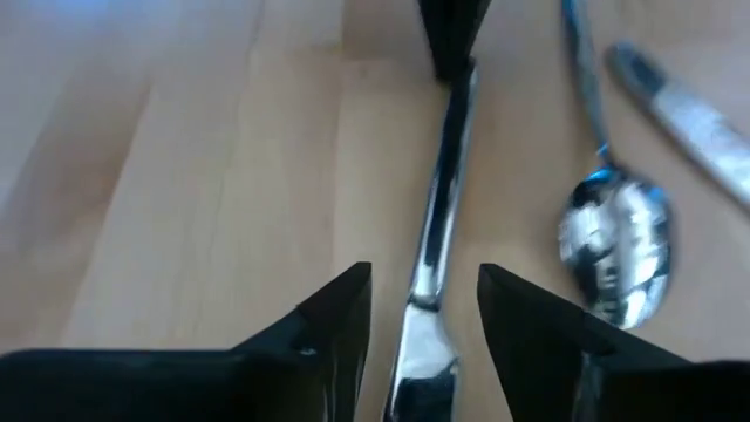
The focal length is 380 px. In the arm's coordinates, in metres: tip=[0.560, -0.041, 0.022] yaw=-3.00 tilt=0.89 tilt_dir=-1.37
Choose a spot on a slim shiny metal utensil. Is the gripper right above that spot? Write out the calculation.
Slim shiny metal utensil: at (717, 147)
Spot straight below the gripper: (413, 302)
Offset right in the image: about 0.125 m
Offset up in the image: about 0.060 m
Image right, in the arm's axes = (cos(yaw), sin(yaw)) = (cos(-3.00), sin(-3.00)) = (-0.990, -0.141)
Image up, in the arm's axes = (-sin(yaw), cos(yaw)) = (0.141, -0.990)
Move = offset right * image right + offset up * image up = 0.125 * (-0.990, -0.141) + 0.060 * (0.141, -0.990) = (-0.115, -0.077) m
Target = tip + move = (0.560, -0.041) + (-0.115, -0.077) = (0.445, -0.118) m
Distance to move = sqrt((-0.115)^2 + (-0.077)^2) = 0.138 m
Lined up (within 0.02 m)? 0.138 >= 0.02, so no
